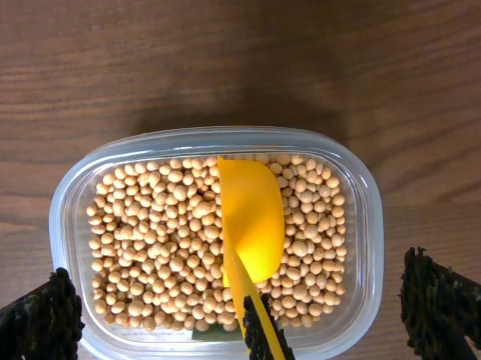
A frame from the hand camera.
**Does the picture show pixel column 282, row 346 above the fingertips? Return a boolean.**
False

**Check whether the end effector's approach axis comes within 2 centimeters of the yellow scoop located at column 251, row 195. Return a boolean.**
True

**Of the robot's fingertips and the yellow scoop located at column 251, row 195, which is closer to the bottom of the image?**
The robot's fingertips

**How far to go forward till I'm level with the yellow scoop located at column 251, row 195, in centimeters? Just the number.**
6.1

